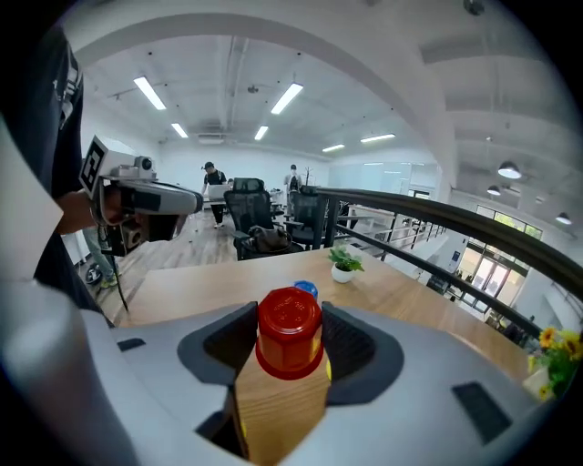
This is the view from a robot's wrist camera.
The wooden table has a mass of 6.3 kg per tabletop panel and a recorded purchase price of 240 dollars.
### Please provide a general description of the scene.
The photograph shows a bright, open office with white walls, ceiling lights and a dark railing overlooking a lower level. In the foreground, a gripper is positioned at a wooden table with a red cup between its jaws, and a small plant in a white pot stands nearby. Black office chairs and people are visible in the background.

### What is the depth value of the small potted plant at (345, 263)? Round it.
About 34 cm

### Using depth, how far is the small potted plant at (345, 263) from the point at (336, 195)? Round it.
About 59 cm

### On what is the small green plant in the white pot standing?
The small green plant in the white pot is standing on the wooden table.

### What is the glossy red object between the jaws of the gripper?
A red cup

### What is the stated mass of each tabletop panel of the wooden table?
6.3 kg

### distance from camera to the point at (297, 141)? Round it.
About 534 cm

